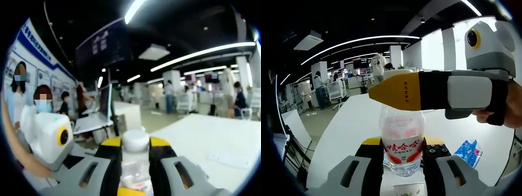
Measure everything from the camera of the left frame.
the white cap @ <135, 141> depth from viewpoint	89 mm
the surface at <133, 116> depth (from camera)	2009 mm
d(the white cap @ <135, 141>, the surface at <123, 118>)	1949 mm
